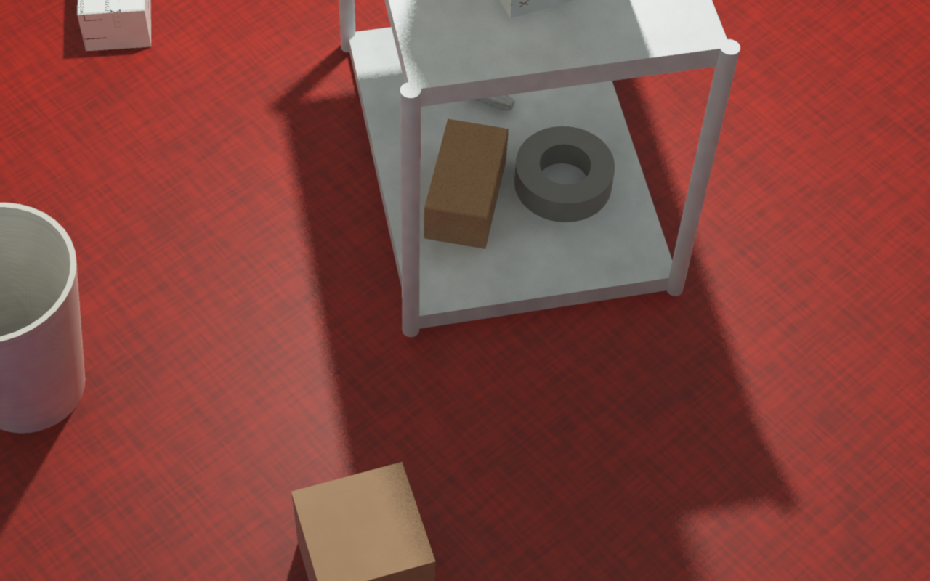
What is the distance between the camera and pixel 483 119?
1.072m

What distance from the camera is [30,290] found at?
0.945 metres

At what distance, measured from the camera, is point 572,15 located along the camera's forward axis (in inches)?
33.44

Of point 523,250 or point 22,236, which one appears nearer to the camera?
point 22,236

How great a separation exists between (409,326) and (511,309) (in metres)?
0.064

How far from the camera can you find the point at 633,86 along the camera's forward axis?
3.642 ft

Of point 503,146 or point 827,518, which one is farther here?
point 503,146

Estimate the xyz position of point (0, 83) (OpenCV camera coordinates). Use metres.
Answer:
(-0.307, -0.137, 1.097)

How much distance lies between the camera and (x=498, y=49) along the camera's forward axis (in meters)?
0.835

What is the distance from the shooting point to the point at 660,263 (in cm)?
101.1

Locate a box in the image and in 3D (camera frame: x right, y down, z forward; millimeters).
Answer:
(466, 184), at (1, -64, 1001)

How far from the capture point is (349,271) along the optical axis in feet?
3.339

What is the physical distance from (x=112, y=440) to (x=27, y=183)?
20.0 cm

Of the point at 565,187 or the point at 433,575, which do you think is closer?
the point at 433,575

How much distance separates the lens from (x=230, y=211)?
1.042 metres

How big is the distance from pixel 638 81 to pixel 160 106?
31.7 cm

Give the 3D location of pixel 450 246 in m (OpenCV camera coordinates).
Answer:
(-0.009, -0.027, 1.014)

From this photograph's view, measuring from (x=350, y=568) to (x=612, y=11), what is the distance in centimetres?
31.3
